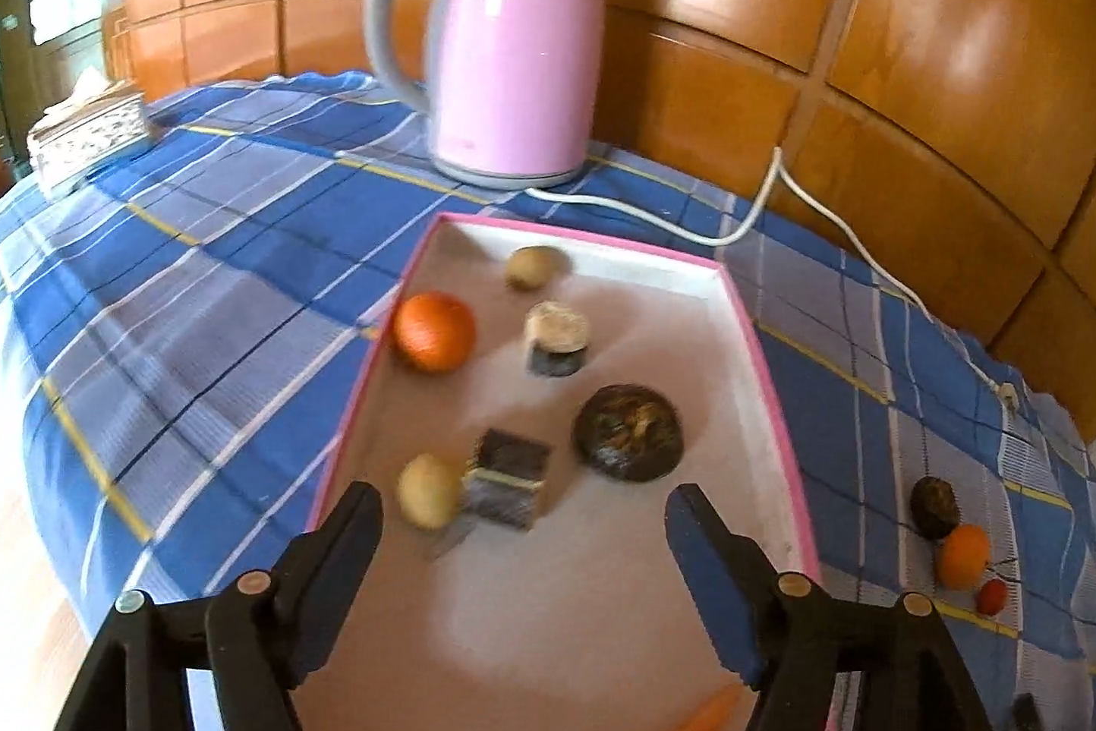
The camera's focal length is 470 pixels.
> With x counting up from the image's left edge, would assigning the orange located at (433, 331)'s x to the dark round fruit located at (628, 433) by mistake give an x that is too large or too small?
Too small.
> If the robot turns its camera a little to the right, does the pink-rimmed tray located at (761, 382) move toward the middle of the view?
Yes.
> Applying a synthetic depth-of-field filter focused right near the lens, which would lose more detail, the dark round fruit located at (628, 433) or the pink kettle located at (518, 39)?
The pink kettle.
